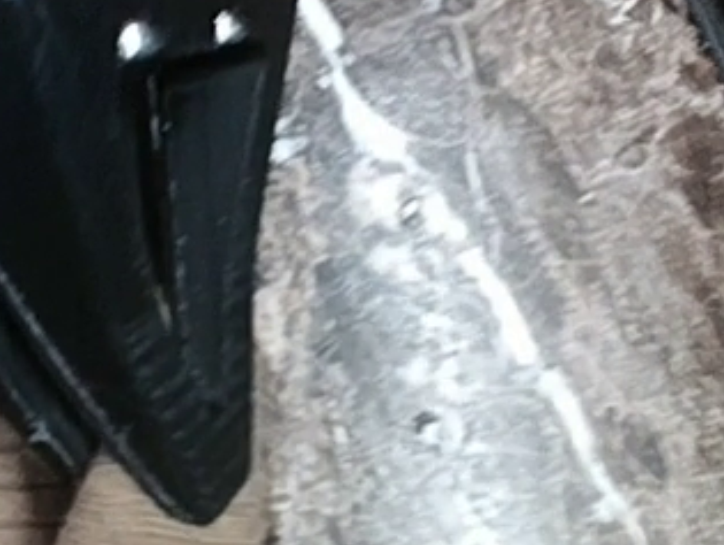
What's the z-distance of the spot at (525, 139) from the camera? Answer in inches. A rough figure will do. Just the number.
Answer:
6
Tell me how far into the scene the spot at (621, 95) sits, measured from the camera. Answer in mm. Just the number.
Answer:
170
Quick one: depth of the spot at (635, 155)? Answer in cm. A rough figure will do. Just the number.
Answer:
17
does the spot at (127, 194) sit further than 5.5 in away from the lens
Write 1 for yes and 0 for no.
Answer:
0
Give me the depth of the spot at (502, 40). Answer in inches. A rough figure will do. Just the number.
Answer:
7
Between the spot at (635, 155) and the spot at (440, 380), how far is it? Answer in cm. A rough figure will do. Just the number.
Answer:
7
